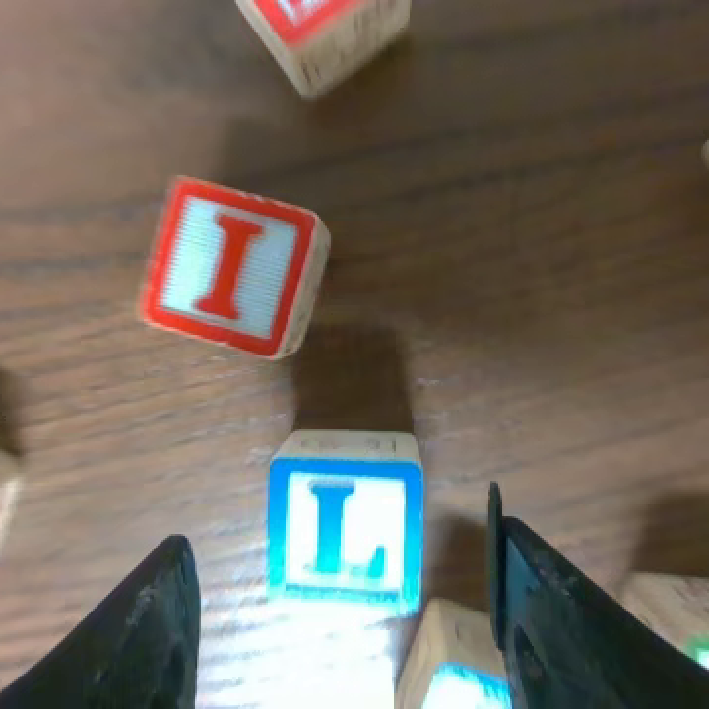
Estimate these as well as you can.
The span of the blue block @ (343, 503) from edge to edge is 3.0cm.
